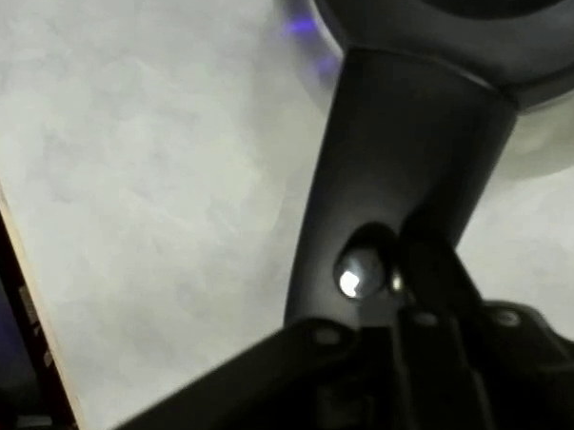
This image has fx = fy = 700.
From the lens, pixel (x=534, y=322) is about 13 centimeters away.
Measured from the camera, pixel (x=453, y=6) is 15 centimeters away.
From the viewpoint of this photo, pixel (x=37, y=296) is 47 centimeters away.
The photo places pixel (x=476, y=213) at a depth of 39 centimeters.
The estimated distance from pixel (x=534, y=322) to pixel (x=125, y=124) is 34 centimeters.
